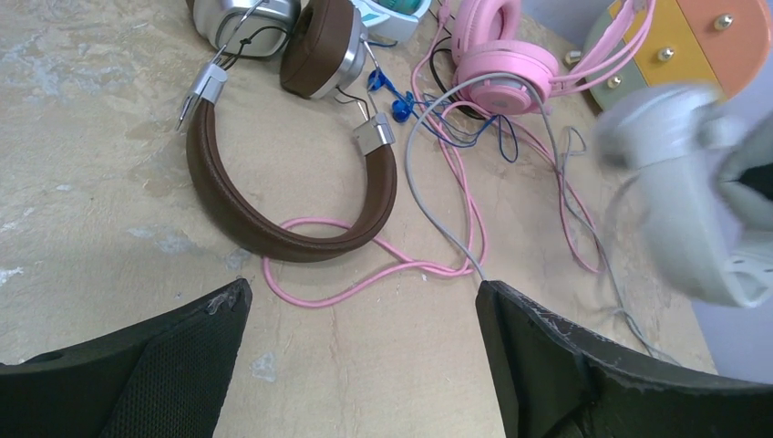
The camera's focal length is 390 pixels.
Question: If the arm is centered on the brown headphones located at (x=323, y=58) and needs to be centered on the pink headphones located at (x=487, y=49), does it move left or right in the camera view?
Answer: right

Question: Which edge of the image, left or right, is the gripper closer to than the brown headphones located at (x=323, y=58) is?
Answer: right

Question: Which gripper side, right or left, should face away from the pink headphones located at (x=487, y=49) for a sideways push, as the camera sees it?
Answer: left

